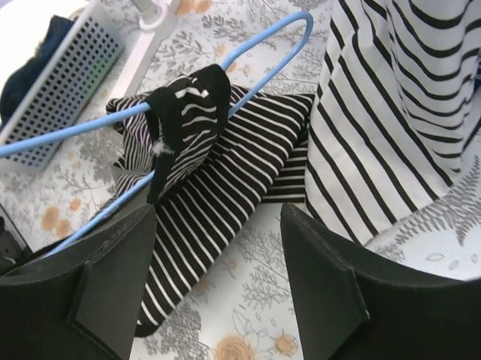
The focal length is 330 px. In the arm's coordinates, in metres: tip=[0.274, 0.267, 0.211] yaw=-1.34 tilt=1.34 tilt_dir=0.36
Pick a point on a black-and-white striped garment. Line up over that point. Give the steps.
Black-and-white striped garment: at (388, 139)
Spot straight below the gripper: (317, 268)
Offset right in the image: about 0.082 m
Offset up in the image: about 0.103 m
Image right, in the arm's axes = (cos(yaw), sin(yaw)) = (cos(-1.34), sin(-1.34)) = (0.229, -0.973)
Image up, in the arm's axes = (-sin(yaw), cos(yaw)) = (0.973, 0.229)
Move = offset right * image right + offset up * image up = 0.082 * (0.229, -0.973) + 0.103 * (0.973, 0.229) = (0.119, -0.056) m
Goal = tip + move = (0.274, 0.267) + (0.119, -0.056) = (0.393, 0.211) m
Distance to move = sqrt(0.119^2 + (-0.056)^2) = 0.132 m
Lined up before the move (within 0.02 m)? 0.132 >= 0.02, so no
